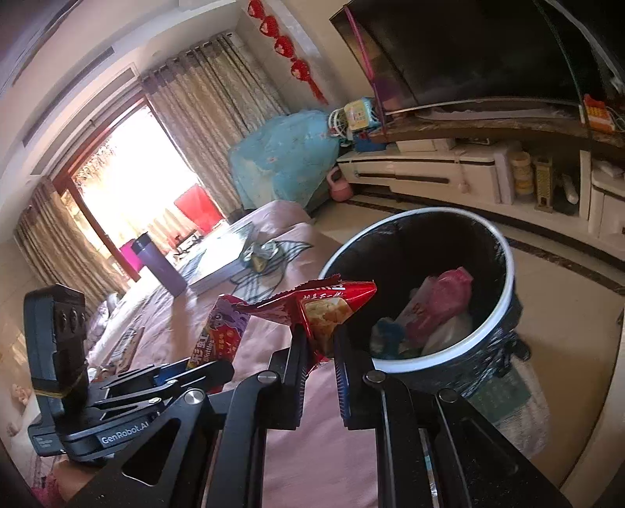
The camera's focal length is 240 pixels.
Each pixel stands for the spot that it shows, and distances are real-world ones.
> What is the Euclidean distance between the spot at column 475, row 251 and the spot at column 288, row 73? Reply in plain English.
Just about 91.2in.
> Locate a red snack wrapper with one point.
column 325, row 309
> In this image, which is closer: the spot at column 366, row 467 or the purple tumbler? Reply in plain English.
That would be the spot at column 366, row 467.
